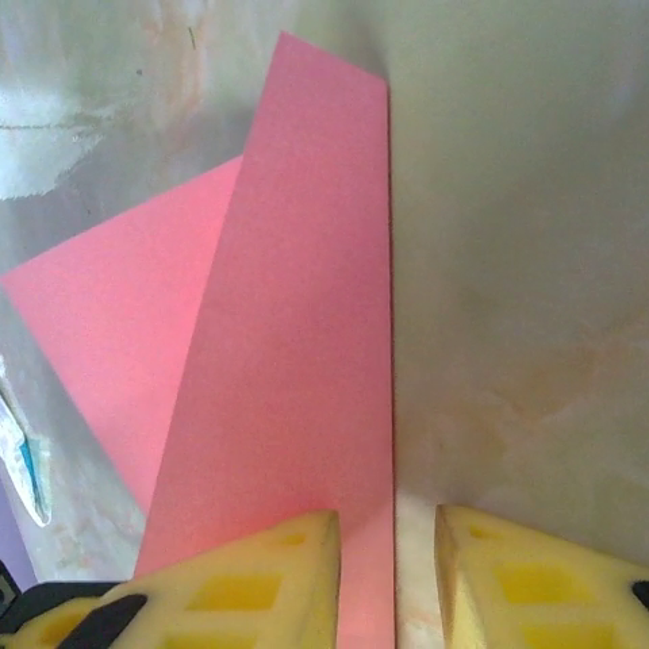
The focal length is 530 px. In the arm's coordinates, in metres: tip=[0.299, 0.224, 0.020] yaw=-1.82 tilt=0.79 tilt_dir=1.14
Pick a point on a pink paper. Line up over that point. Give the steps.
Pink paper: at (281, 429)
Where the gripper would land: (416, 510)
Gap right in the image ≈ -0.013 m
Gap up in the image ≈ 0.020 m
Image right, in the arm's axes = (cos(yaw), sin(yaw)) = (cos(-1.82), sin(-1.82)) = (-0.247, -0.969)
Image up, in the arm's axes = (-sin(yaw), cos(yaw)) = (0.969, -0.247)
Move = gap right × image right + gap up × image up = -0.013 × (-0.247, -0.969) + 0.020 × (0.969, -0.247) = (0.023, 0.008) m
New position = tip + move = (0.299, 0.224) + (0.023, 0.008) = (0.322, 0.232) m
Length of the move = √(0.023² + 0.008²) = 0.024 m
Lined up to begin with (within 0.02 m)? 0.024 ≥ 0.02, so no
